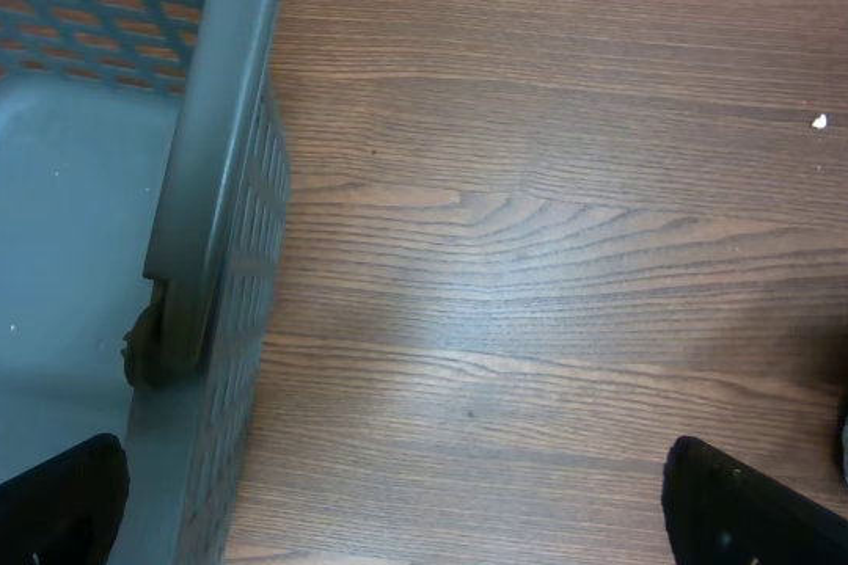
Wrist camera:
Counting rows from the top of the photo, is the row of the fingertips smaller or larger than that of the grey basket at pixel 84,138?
larger

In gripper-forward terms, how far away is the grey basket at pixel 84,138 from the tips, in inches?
12.8 inches

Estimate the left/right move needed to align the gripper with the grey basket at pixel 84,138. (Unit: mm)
235 millimeters left

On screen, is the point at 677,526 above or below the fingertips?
below

